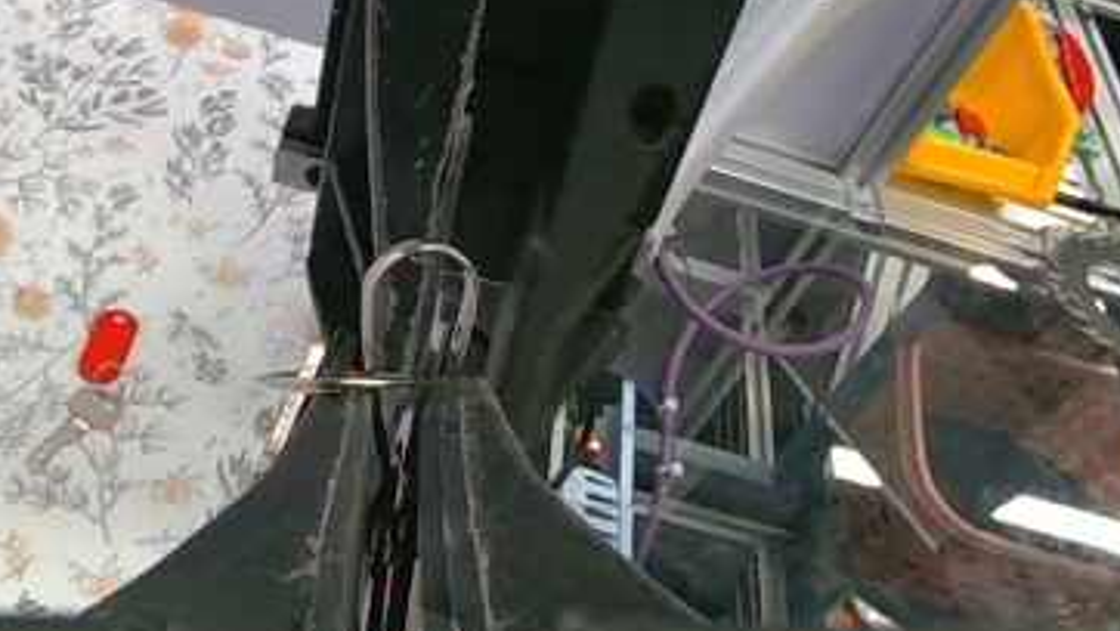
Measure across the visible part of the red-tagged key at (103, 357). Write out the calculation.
Real size ≈ 4.3 cm
Edge pixels: (91, 385), (123, 311)
Size in pixels = √((123 − 91)² + (385 − 311)²) = 81 px
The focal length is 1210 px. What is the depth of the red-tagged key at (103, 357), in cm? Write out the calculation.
Distance from the camera = focal length × real size ÷ size in pixels = 1210 × 4.3 ÷ 81 = 64.2 cm
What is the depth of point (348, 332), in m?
0.223
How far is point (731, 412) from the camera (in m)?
0.703
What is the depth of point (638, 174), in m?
0.199
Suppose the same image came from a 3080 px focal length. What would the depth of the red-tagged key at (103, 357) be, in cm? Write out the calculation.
Distance from the camera = focal length × real size ÷ size in pixels = 3080 × 4.3 ÷ 81 = 163.5 cm
